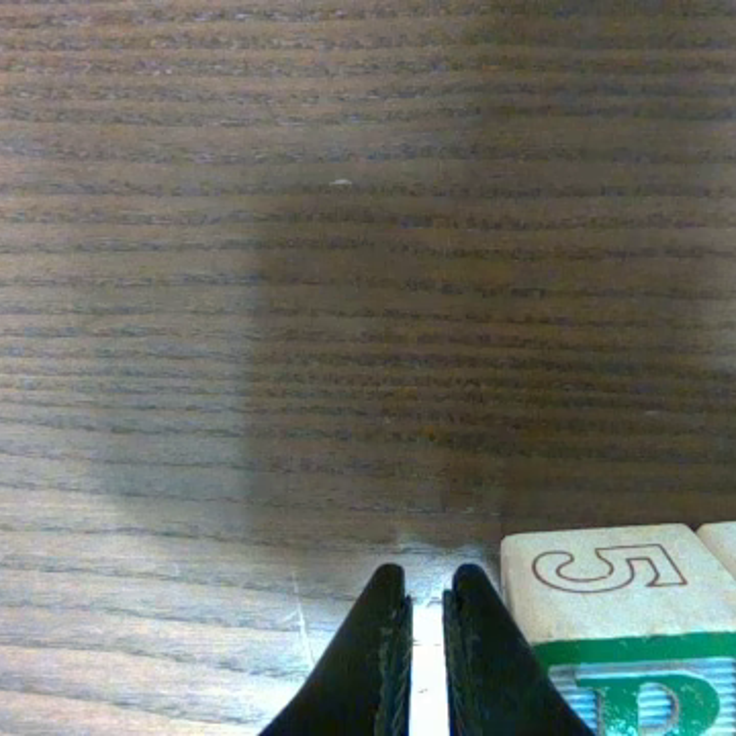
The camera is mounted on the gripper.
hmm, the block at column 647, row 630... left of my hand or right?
right
